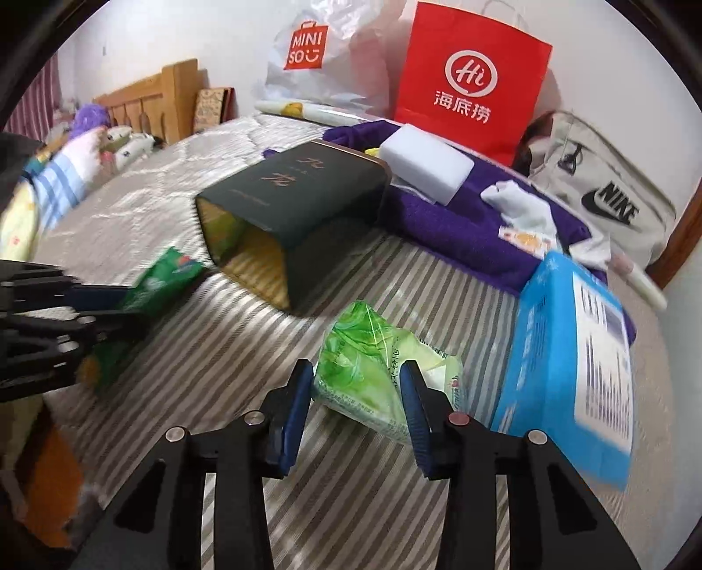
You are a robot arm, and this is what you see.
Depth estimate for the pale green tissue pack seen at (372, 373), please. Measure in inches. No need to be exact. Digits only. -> 5
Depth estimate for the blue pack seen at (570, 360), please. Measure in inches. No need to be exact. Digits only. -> 4
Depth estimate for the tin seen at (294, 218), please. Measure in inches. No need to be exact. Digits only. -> 5
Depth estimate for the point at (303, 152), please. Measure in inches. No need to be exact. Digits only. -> 7
